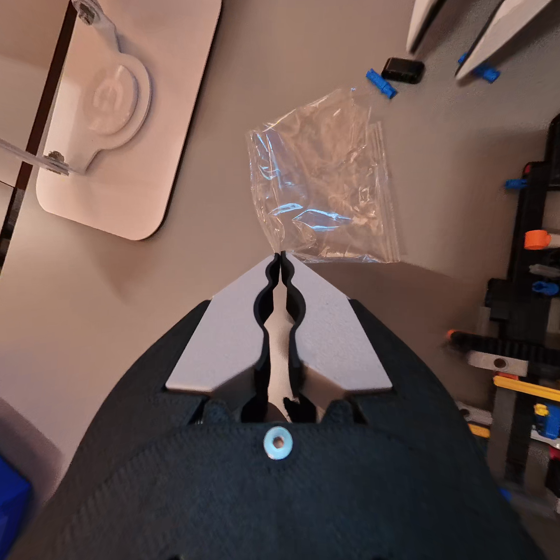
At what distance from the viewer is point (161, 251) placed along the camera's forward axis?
0.201 m

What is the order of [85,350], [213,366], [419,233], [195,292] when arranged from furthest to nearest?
[85,350]
[195,292]
[419,233]
[213,366]

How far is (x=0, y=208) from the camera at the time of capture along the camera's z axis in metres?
0.267

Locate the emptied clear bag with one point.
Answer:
[318, 188]

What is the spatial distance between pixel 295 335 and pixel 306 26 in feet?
0.733

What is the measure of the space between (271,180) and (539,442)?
0.216 meters

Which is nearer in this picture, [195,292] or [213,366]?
[213,366]

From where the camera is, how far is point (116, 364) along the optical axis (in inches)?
8.30

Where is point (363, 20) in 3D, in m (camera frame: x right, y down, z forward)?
(0.057, -0.176, 0.160)

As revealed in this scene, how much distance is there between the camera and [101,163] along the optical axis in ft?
0.722

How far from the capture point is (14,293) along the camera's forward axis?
254 mm

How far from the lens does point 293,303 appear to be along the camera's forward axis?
0.338ft

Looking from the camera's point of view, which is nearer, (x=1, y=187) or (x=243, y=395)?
(x=243, y=395)

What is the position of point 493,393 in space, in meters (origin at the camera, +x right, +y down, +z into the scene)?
(0.120, 0.064, 0.132)

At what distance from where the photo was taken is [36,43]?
0.847ft

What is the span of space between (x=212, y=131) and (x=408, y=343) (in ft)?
0.701

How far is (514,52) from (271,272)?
0.188m

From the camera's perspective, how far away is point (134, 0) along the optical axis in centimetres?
21.4
